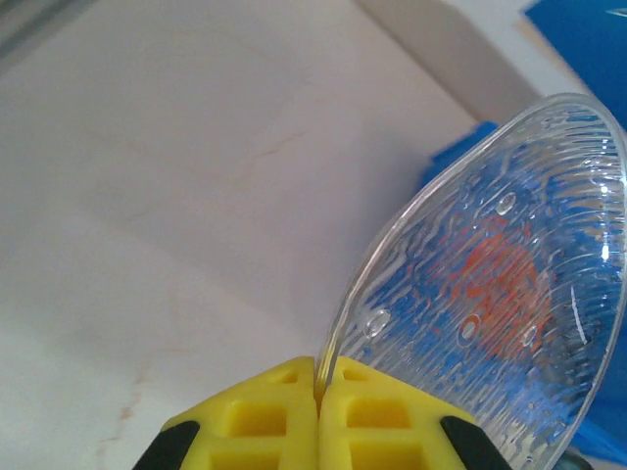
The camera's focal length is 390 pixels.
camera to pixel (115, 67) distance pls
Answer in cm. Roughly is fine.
31 cm

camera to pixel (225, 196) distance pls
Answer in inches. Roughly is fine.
13 in

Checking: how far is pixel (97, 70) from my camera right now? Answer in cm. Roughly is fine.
30 cm

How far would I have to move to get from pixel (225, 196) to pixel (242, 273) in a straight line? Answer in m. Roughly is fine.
0.07 m

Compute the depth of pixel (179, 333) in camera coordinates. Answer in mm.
288 mm

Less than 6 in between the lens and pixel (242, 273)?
no

